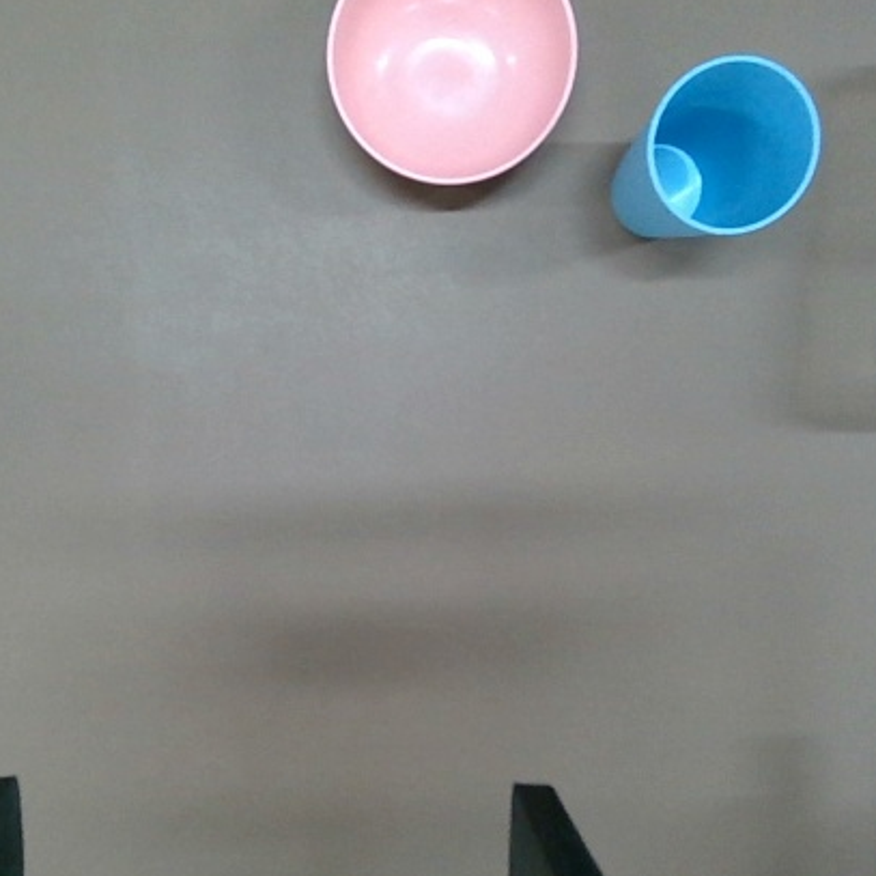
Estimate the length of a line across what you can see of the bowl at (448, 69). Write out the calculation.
Actual span ≈ 13.3 cm
Edge pixels: (330, 81), (571, 81)
Apparent span = 571 − 330 = 241 px
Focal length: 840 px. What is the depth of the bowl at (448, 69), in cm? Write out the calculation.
Distance from the camera = focal length × actual span / apparent span = 840 × 13.3 / 241 = 46.4 cm
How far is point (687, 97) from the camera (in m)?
0.431
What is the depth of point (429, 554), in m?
0.547
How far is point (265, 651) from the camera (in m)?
0.560
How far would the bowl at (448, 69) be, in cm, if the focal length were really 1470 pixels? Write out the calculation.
Distance from the camera = focal length × actual span / apparent span = 1470 × 13.3 / 241 = 81.1 cm
